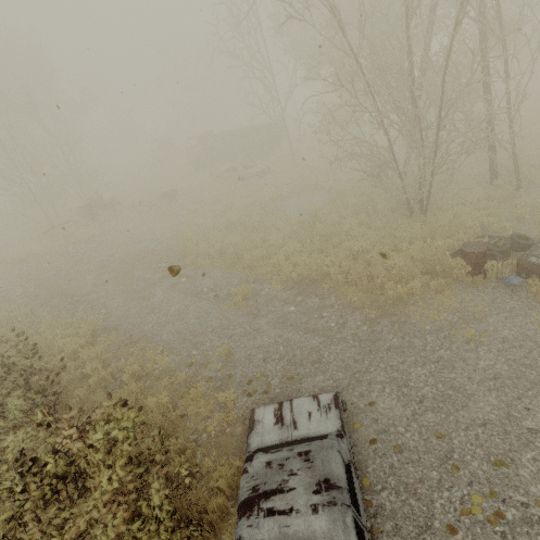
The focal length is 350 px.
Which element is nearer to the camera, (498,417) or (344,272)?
(498,417)

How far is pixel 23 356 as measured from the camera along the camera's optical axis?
815 centimetres

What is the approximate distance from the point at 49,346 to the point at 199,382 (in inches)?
222

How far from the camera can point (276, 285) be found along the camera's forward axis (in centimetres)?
1112

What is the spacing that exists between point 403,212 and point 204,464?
404 inches

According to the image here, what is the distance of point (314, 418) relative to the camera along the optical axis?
577cm

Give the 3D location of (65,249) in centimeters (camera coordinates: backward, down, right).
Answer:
(-1973, -120, -1096)

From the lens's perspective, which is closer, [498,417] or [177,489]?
[498,417]

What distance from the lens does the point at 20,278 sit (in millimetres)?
17472

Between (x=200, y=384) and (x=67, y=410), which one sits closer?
(x=67, y=410)

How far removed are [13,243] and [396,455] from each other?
79.1 feet

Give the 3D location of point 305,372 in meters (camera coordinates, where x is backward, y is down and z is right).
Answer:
(-7.81, 2.21, 0.81)

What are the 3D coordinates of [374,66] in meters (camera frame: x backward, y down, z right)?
(-9.69, -6.09, 3.12)

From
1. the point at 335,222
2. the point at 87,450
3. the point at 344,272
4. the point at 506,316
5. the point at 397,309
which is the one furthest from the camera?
the point at 335,222

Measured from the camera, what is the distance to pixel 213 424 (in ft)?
24.0

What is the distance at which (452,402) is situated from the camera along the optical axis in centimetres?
603

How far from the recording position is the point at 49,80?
3287cm

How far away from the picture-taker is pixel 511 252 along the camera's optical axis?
902cm

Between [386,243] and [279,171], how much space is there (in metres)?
13.0

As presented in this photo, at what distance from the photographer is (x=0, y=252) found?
67.3ft

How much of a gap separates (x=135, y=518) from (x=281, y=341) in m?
4.67

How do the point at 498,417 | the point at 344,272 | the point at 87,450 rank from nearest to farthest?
the point at 87,450 → the point at 498,417 → the point at 344,272
